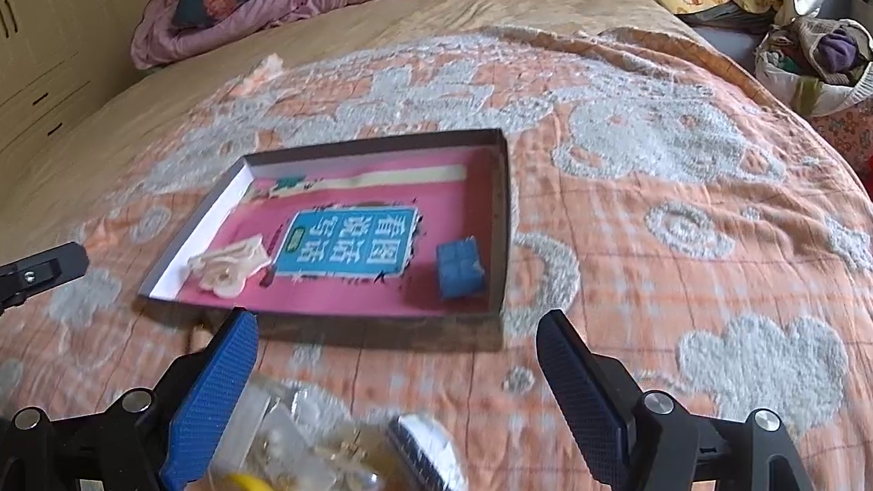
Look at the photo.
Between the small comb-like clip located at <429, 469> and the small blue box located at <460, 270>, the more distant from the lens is the small blue box.
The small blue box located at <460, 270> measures 1.2 inches across.
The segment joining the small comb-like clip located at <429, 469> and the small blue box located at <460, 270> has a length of 5.3 inches.
